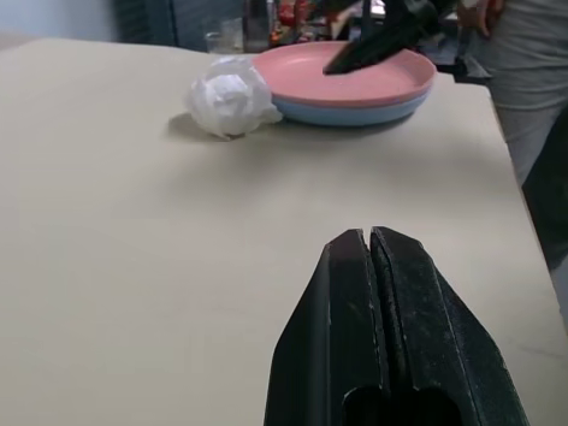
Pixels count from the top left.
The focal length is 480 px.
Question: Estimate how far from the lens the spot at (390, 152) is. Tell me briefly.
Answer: Roughly 0.378 meters from the viewpoint.

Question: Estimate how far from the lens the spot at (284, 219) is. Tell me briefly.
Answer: Roughly 0.303 meters from the viewpoint.

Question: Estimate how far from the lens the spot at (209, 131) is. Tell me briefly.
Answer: Roughly 0.398 meters from the viewpoint.

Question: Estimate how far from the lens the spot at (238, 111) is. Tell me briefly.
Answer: Roughly 0.384 meters from the viewpoint.

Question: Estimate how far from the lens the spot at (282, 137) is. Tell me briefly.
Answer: Roughly 0.400 meters from the viewpoint.

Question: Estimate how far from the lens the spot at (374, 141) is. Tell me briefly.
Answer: Roughly 0.394 meters from the viewpoint.

